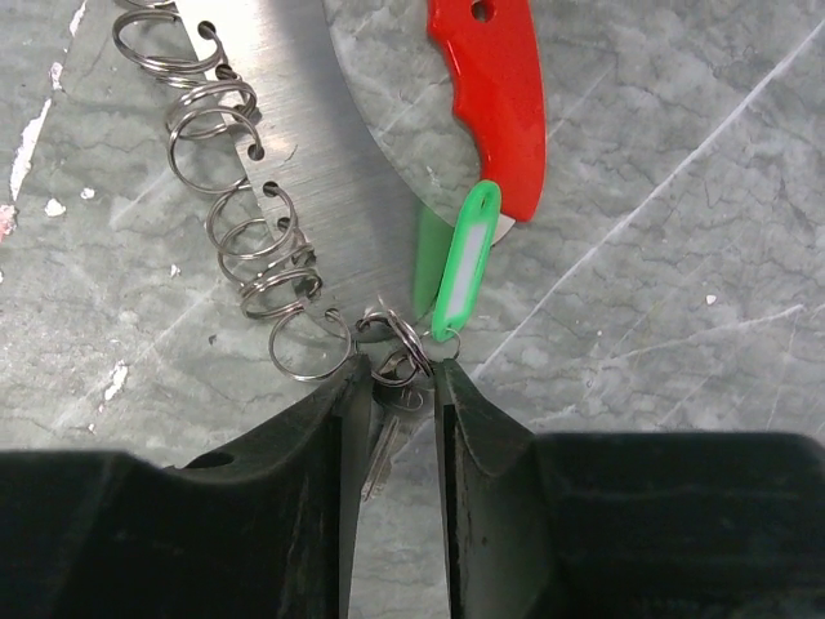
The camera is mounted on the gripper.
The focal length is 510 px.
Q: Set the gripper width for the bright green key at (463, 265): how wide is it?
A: 1.2 cm.
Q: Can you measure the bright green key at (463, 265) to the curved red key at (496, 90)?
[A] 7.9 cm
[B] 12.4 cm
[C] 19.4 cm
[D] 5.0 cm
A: D
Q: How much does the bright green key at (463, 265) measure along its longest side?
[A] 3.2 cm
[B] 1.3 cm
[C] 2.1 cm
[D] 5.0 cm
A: D
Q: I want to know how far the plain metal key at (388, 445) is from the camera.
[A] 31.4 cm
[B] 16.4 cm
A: B
